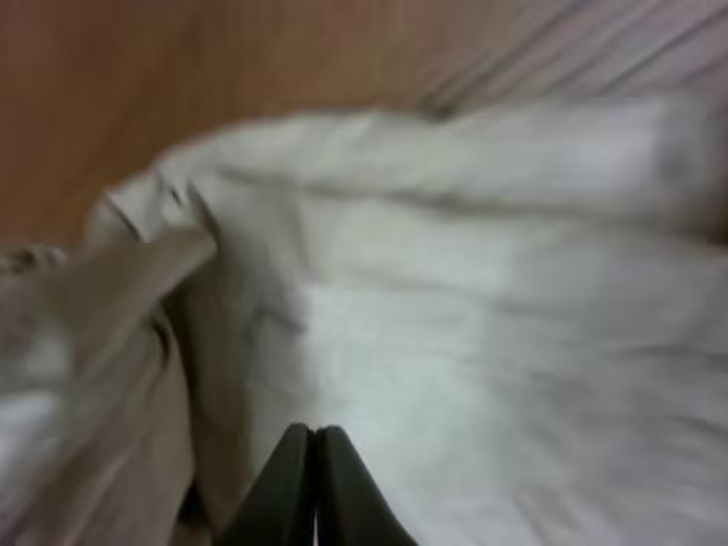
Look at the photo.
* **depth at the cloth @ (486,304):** 0.190 meters
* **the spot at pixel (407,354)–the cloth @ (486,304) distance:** 0.045 meters
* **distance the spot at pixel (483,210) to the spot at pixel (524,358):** 0.057 meters
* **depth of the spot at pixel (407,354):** 0.217 meters
